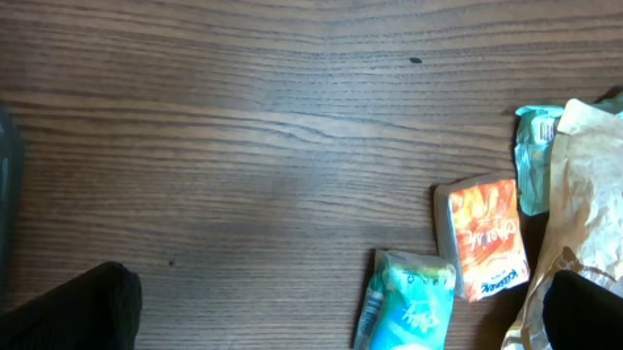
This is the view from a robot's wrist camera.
> Quick check: the smaller nut packet at (x=476, y=215) wider than 3 centimeters?
(A) Yes (B) No
A
> How far away does the smaller nut packet at (x=476, y=215) sit from the point where this was shot?
(A) 13.4 centimeters (B) 27.7 centimeters (C) 6.4 centimeters (D) 3.1 centimeters
B
